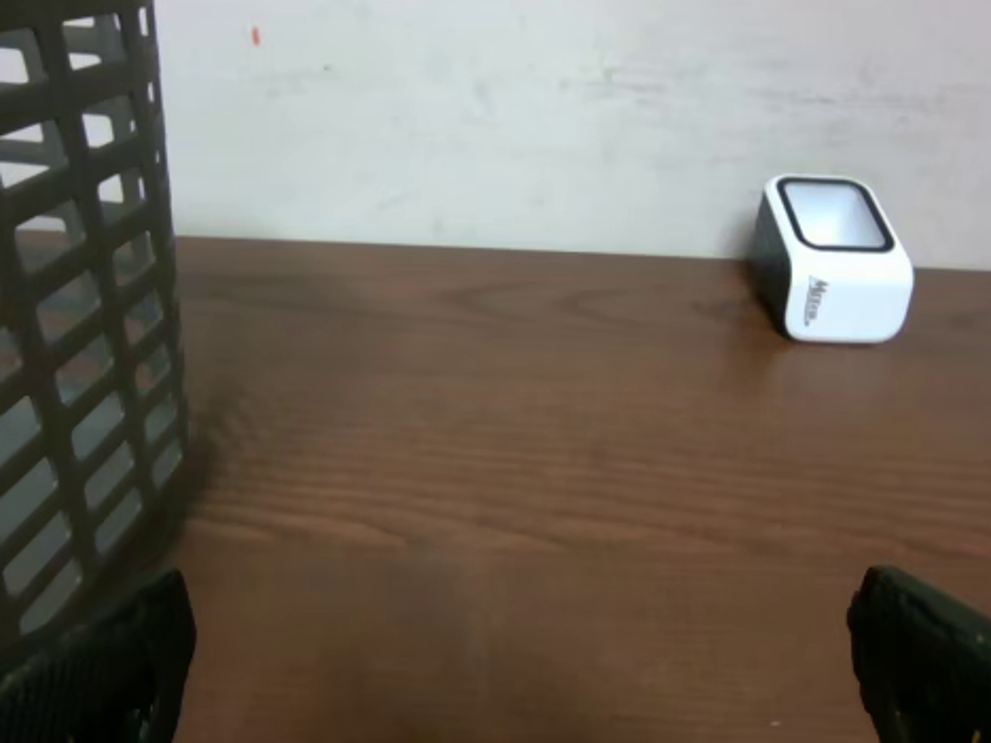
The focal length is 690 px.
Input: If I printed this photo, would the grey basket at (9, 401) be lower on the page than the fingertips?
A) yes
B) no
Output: B) no
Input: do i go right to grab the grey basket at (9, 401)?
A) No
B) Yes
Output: A) No
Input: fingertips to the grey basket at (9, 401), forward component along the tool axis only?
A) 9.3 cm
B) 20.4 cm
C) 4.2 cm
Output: A) 9.3 cm
